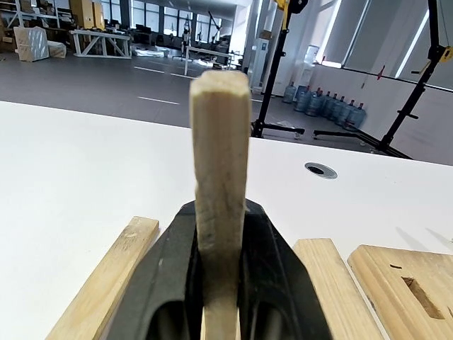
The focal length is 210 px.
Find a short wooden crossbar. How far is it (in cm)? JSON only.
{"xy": [220, 142], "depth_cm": 5.1}
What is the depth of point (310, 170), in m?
0.40
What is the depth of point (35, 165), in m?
0.27
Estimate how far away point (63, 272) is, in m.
0.17
